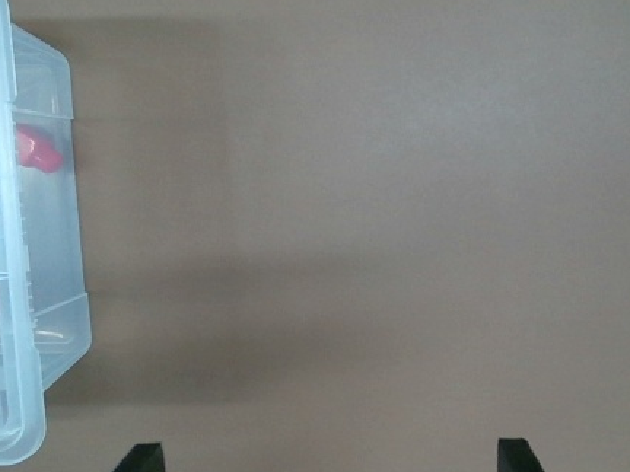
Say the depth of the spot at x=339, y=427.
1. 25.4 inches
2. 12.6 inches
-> 1
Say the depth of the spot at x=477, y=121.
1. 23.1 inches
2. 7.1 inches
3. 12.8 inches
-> 1
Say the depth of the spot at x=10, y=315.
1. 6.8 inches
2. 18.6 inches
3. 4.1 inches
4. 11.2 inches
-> 2
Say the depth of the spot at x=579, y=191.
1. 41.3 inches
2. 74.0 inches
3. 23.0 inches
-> 3
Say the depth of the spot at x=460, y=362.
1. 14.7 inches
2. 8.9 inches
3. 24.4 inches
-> 3
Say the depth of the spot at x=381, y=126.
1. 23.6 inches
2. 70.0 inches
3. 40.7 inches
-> 1
